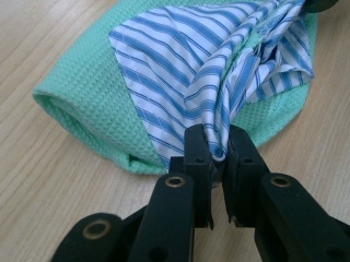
Prompt: Is the gap between the camera and the green waffle towel at pixel (88, 89) smaller than 27 centimetres?
Response: Yes

Prompt: Tell me how far into the scene the spot at (197, 165) sits, measured from the camera. Answer in centimetres. A rough figure will do. Don't use digits.
Response: Seven centimetres

Prompt: Checking: how far is the spot at (314, 40) from my camera right now (centimetres)? A rough figure will do. Don't use digits.
Response: Fifteen centimetres

Prompt: What is the depth value of the spot at (125, 167) (centimetres)? A rough figure will do. Don't use digits.
Response: Twelve centimetres

Prompt: Along the viewing direction, how far away is the spot at (284, 52) (centimetres)? A rough figure will do. Don't use digits.
Response: Twelve centimetres

